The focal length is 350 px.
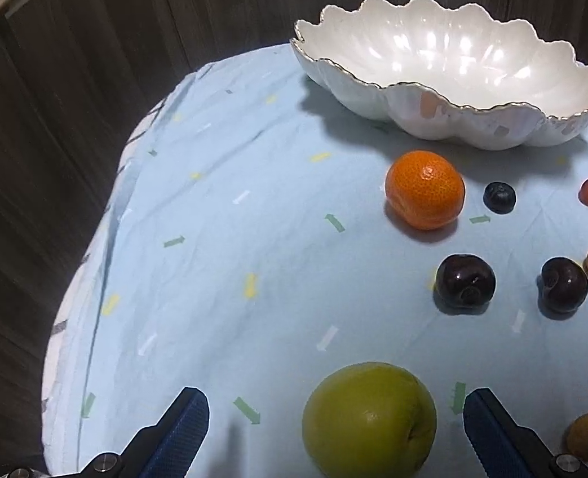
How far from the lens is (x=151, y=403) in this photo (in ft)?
0.486

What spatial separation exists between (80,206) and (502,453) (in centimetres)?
94.1

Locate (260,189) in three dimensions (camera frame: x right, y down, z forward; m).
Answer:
(-0.023, -0.034, 0.232)

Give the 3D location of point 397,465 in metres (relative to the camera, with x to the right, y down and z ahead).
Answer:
(0.031, 0.070, 0.088)

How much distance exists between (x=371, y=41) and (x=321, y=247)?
275 millimetres

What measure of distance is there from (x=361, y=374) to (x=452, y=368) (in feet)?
0.192

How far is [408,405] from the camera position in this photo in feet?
0.315

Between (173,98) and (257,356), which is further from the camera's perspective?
(173,98)

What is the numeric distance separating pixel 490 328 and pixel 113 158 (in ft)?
2.734

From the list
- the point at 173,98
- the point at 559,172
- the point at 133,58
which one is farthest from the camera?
the point at 133,58

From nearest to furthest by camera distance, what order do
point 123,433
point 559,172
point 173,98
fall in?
point 123,433
point 559,172
point 173,98

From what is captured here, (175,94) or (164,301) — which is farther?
(175,94)

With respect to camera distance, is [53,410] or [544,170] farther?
[544,170]

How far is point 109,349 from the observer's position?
0.564ft

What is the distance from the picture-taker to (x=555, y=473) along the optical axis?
4.8 cm

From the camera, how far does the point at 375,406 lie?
0.310 feet

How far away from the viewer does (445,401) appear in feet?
0.417

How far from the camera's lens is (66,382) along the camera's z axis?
0.162m

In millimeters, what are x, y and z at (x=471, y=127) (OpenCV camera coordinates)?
(105, -73, 185)

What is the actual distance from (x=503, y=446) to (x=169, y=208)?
237 mm

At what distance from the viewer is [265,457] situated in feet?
0.411

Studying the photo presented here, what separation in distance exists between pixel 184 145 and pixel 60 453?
9.88 inches

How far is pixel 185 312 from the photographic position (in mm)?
179
